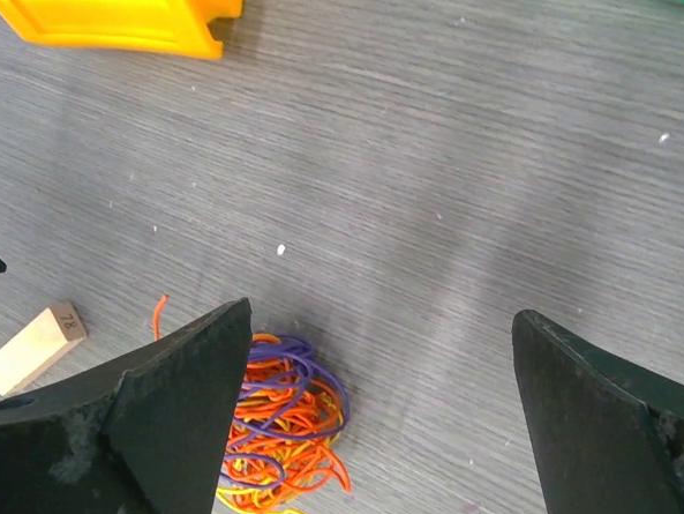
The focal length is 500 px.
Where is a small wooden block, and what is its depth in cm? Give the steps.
Location: (53, 333)
Endpoints: (21, 330), (49, 365)
Size in pixels = sqrt((49 - 21)^2 + (365 - 330)^2) = 45 px
True size: about 2.8 cm
Depth = focal length * true size / size in pixels = 500 * 2.8 / 45 = 31.1 cm
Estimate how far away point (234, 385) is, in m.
0.137
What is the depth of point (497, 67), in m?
0.205
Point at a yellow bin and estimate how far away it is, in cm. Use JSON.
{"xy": [121, 15], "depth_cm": 21.9}
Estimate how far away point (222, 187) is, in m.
0.257
